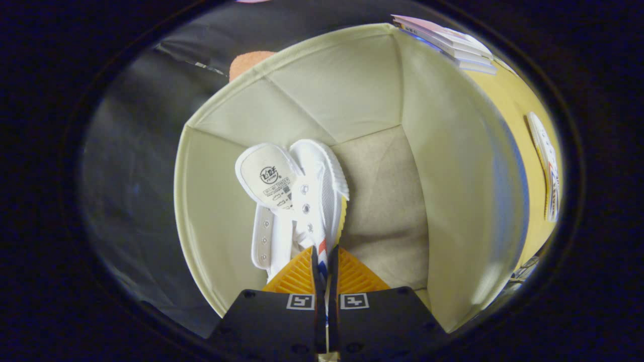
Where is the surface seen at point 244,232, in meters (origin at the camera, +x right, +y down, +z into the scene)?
(-0.097, 0.060, 0.171)

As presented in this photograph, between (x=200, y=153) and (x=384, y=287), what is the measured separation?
203 millimetres

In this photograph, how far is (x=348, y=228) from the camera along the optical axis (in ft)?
0.72

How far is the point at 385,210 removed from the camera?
200 mm

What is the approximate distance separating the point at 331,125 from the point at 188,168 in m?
0.16

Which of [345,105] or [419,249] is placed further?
[419,249]

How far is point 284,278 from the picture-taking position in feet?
0.30

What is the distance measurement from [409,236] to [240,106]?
25.5 cm

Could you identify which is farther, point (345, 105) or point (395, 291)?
point (345, 105)

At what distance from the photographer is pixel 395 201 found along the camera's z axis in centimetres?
19.5

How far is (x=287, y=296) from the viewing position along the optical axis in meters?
0.06

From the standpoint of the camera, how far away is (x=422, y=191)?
0.17m

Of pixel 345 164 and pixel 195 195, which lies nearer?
pixel 195 195

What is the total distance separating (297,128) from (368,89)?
0.10 metres

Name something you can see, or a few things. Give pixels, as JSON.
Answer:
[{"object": "yellow table", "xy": [507, 95]}]

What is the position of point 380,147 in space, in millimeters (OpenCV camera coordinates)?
(70, -60, 203)

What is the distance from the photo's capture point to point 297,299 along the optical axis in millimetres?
62

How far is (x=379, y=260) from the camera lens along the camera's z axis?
0.658ft
